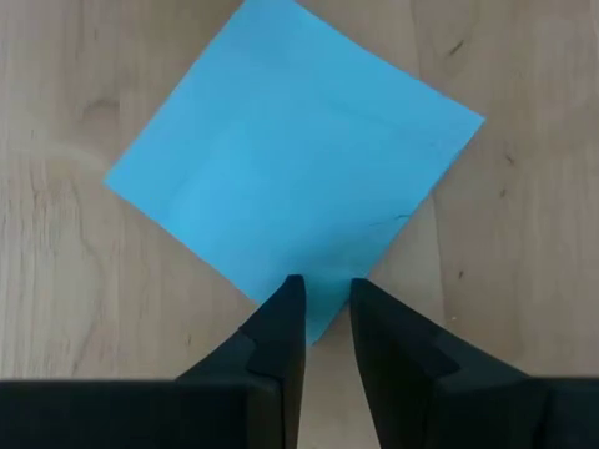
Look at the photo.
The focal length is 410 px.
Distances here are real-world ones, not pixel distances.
Find the distance between point (131,392) and point (300,216). -> ~0.07 m
How far off is point (73,338) from whoever took this picture? -> ~0.11 m
What's the range from the camera to point (338,104)? -> ~0.11 m
Of the two, point (352,36) and point (131,392), which is closest to the camera? -> point (131,392)
Point (192,154) to point (338,104), how far? -> ~0.04 m
